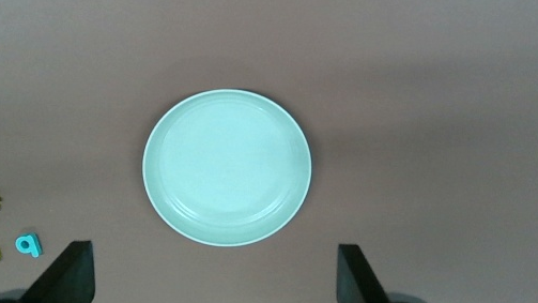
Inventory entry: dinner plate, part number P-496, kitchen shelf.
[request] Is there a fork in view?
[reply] No, there is no fork in view.
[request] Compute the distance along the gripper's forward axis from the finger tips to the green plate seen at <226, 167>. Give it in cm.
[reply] 34.3 cm
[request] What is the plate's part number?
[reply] The plate's part number is P-496.
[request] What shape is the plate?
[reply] Round, like a circle
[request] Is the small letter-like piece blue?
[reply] Yes, bright blue
